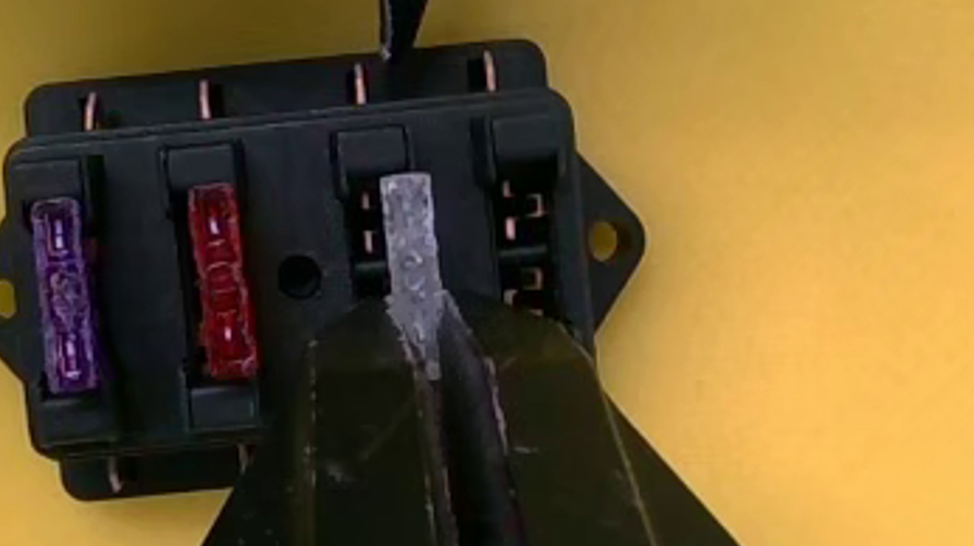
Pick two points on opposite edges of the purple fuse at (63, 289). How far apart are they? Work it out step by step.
Actual size ~ 2.0 cm
Edge pixels: (55, 201), (74, 391)
Size in pixels = sqrt((74 - 55)**2 + (391 - 201)**2) = 191 px
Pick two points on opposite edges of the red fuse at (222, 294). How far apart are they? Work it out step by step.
Actual size ~ 2.2 cm
Edge pixels: (209, 184), (233, 382)
Size in pixels = sqrt((233 - 209)**2 + (382 - 184)**2) = 199 px
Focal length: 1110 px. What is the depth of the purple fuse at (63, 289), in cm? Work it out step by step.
Depth = focal length * actual size / size in pixels = 1110 * 2.0 / 191 = 11.6 cm
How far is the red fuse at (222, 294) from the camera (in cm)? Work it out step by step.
Depth = focal length * actual size / size in pixels = 1110 * 2.2 / 199 = 12.3 cm
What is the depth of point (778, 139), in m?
0.147
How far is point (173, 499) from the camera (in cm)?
14.2
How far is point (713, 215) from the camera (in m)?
0.145
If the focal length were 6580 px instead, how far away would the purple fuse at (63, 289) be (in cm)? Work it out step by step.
Depth = focal length * actual size / size in pixels = 6580 * 2.0 / 191 = 68.9 cm
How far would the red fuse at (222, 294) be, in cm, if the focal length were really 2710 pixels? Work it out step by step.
Depth = focal length * actual size / size in pixels = 2710 * 2.2 / 199 = 30.0 cm
